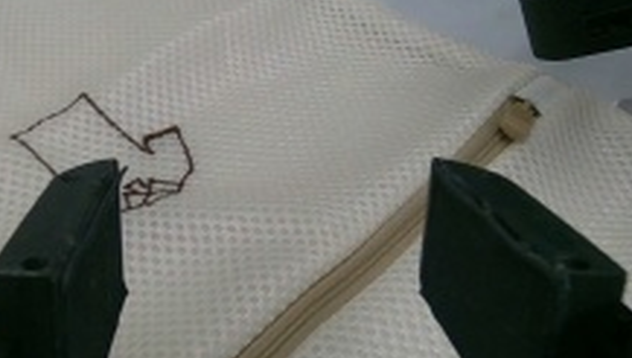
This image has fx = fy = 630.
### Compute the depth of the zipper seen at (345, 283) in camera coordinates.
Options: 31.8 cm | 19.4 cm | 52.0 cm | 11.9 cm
19.4 cm

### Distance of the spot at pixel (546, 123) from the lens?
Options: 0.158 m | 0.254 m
0.254 m

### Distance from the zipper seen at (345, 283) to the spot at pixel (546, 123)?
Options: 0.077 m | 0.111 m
0.111 m

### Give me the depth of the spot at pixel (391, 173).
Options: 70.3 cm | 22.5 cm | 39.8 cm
22.5 cm

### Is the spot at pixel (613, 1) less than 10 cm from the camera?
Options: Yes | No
No

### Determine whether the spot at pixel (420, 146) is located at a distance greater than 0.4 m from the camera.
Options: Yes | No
No

